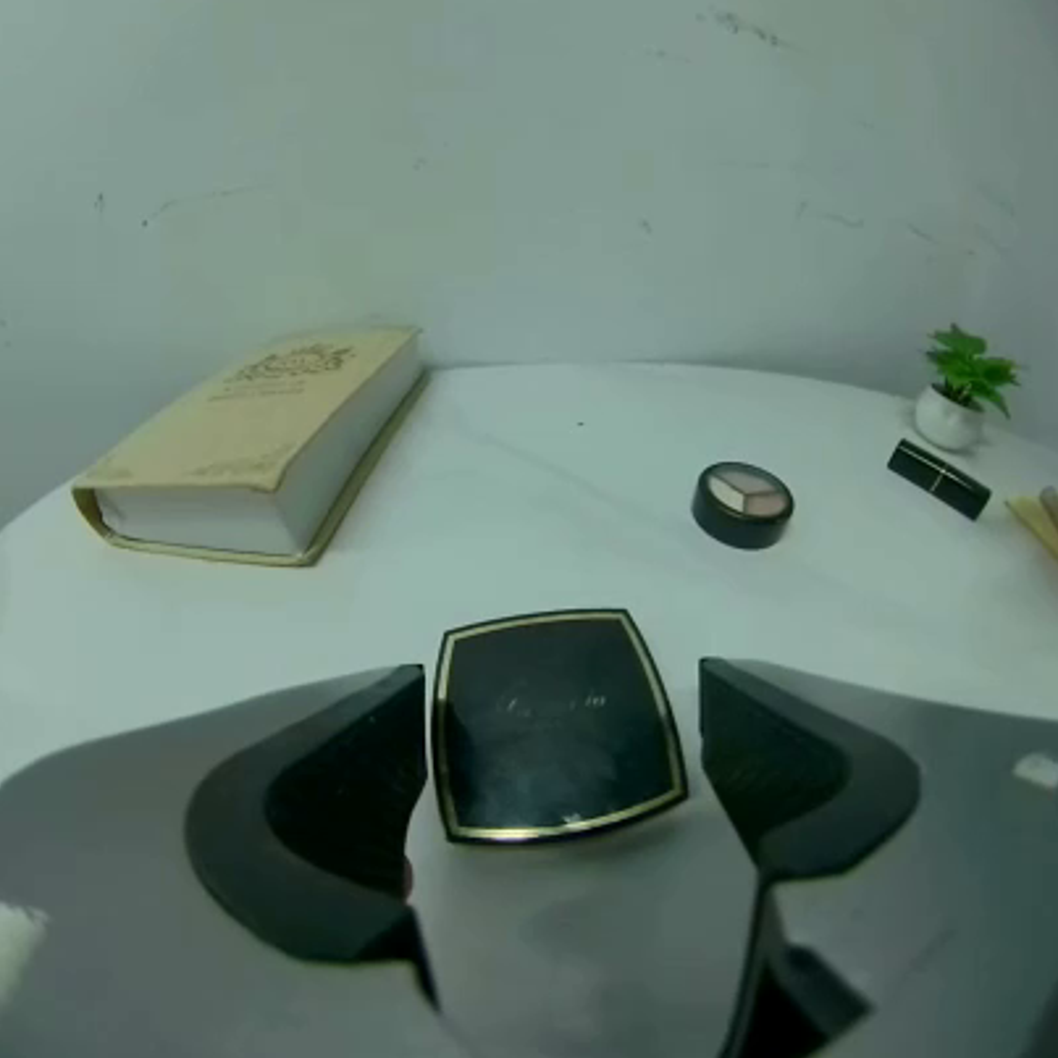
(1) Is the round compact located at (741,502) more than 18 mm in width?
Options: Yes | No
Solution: Yes
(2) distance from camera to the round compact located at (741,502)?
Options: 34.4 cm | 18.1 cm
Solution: 18.1 cm
